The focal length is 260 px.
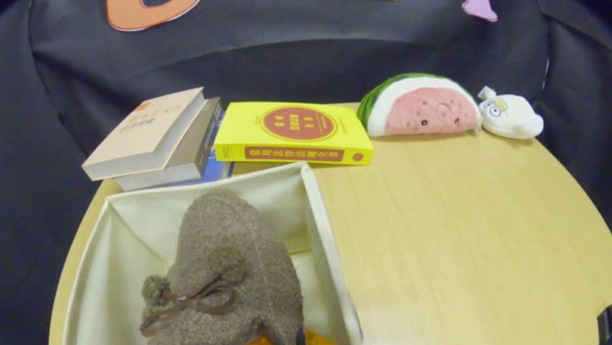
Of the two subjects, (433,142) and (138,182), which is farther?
(433,142)

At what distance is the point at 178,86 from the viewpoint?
0.685 metres

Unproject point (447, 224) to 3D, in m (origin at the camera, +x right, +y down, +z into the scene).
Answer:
(0.210, 0.079, 0.338)

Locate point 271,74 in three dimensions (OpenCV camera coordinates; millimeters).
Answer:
(-99, -339, 723)

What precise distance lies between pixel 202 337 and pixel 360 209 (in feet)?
0.990

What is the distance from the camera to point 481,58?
2.312ft

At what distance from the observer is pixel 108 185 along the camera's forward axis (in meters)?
0.457

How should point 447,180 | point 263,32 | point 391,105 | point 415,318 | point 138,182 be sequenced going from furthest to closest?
point 263,32, point 391,105, point 447,180, point 138,182, point 415,318

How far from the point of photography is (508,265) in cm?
26.5

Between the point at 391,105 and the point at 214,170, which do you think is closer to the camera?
the point at 214,170

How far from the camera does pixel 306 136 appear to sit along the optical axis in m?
0.447

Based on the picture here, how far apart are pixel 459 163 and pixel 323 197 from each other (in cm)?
31.0

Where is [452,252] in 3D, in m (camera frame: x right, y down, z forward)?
(0.199, 0.113, 0.295)

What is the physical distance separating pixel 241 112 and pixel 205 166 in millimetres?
155

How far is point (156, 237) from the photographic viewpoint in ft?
0.763

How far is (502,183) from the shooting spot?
42.1cm

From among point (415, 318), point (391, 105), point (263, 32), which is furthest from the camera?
point (263, 32)

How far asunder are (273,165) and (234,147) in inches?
3.08

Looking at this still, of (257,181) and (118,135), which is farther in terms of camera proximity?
(118,135)

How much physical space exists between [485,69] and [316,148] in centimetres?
84.6

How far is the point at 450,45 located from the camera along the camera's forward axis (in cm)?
68.3

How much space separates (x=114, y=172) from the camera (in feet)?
1.146

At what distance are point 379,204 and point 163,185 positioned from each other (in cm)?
35.0
